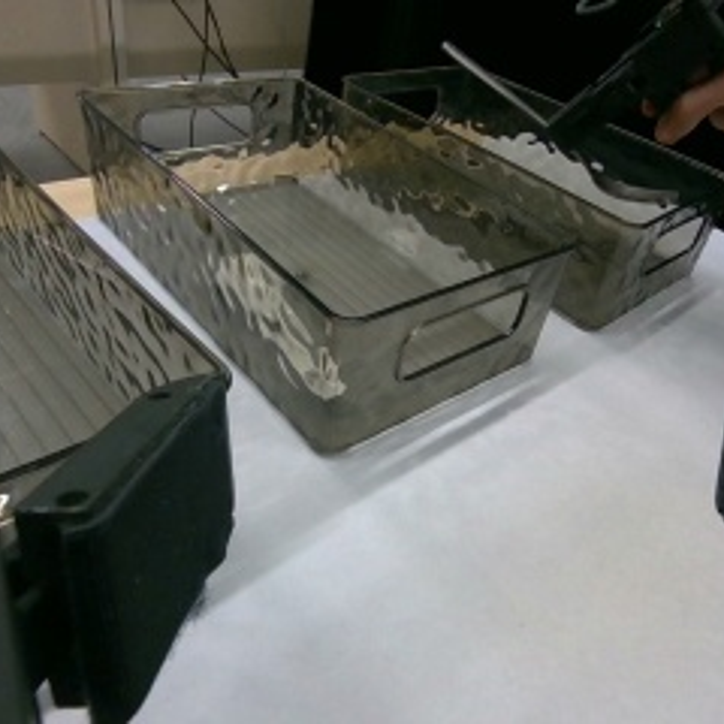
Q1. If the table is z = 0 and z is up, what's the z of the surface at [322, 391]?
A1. 0.037 metres.

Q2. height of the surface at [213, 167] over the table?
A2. 0.020 metres.

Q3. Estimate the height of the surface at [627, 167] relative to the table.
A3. 0.053 metres.

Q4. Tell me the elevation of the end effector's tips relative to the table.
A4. 0.145 metres.

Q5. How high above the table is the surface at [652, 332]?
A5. 0.000 metres.

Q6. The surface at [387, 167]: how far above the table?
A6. 0.055 metres.

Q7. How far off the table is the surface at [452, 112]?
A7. 0.039 metres.

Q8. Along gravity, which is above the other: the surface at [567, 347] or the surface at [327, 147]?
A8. The surface at [327, 147].

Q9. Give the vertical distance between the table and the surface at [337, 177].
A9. 0.026 metres.

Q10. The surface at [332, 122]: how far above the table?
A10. 0.062 metres.

